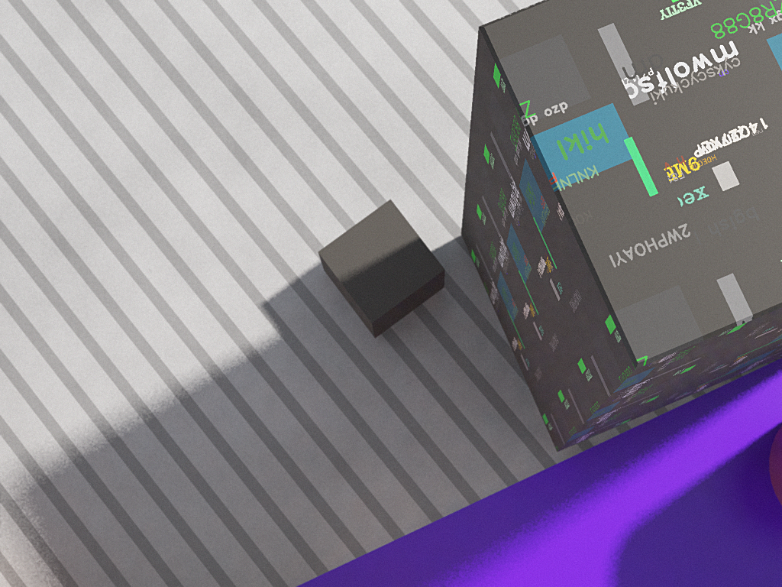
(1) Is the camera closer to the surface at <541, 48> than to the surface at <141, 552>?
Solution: Yes
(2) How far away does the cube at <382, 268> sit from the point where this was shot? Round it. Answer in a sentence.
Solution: Looking through the camera, the cube at <382, 268> is about 42 centimetres away.
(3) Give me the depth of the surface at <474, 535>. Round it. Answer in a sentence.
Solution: The z-distance from the camera to the surface at <474, 535> is 43 centimetres.
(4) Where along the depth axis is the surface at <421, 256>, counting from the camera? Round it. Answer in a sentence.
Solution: The distance from the camera to the surface at <421, 256> is 42 centimetres.
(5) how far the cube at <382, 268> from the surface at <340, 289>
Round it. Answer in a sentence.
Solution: The vector from the cube at <382, 268> to the surface at <340, 289> has a length of 2 centimetres.
